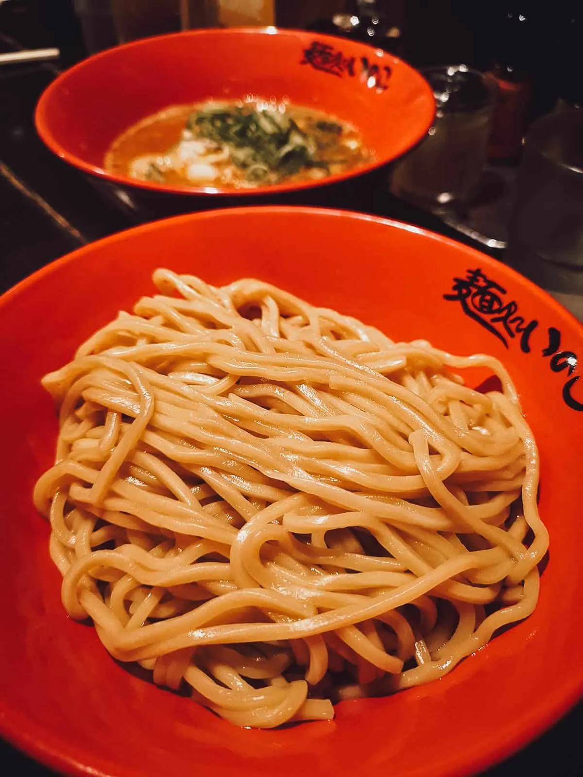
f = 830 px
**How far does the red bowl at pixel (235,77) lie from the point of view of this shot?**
50.2 centimeters

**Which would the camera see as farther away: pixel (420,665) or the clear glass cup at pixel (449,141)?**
the clear glass cup at pixel (449,141)

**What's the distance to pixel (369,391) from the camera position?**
29.4 centimeters

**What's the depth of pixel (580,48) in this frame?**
41.0 centimeters

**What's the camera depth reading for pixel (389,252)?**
33.4 centimeters

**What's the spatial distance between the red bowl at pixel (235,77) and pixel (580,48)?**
20.0 centimeters

